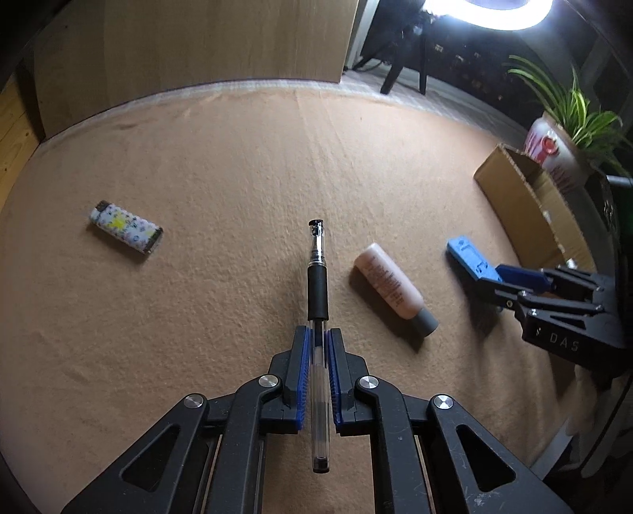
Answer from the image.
The tan felt-like cloth seen at (x=237, y=166), when compared with the patterned lighter seen at (x=126, y=227) in the photo, sits on the right.
Vertical direction of the pink bottle seen at (x=390, y=280) from the tan felt-like cloth seen at (x=237, y=166) in the frame: down
direction to move the tan felt-like cloth seen at (x=237, y=166) to reach the pink bottle seen at (x=390, y=280), left or right: right
